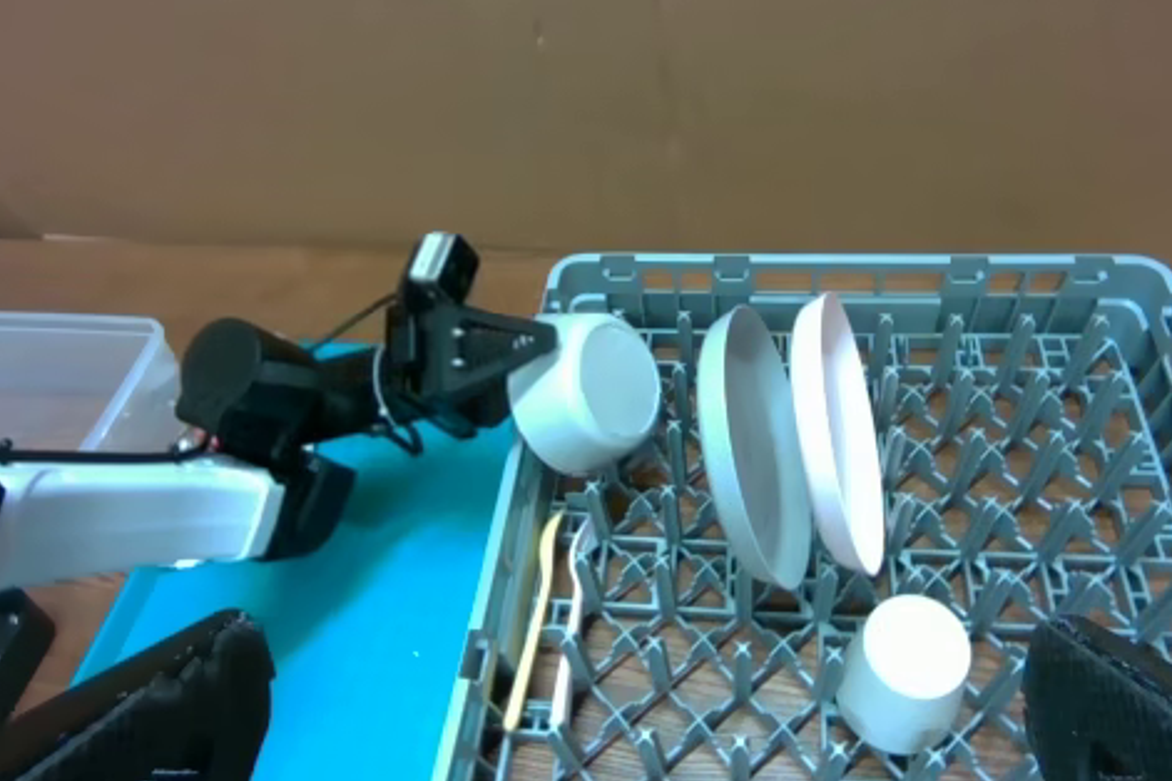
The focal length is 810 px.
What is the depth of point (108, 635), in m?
0.60
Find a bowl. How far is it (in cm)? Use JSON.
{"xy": [583, 389], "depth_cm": 55.9}
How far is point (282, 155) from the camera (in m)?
0.80
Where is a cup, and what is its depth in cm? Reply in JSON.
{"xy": [902, 667], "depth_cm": 43.4}
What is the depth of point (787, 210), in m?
0.75
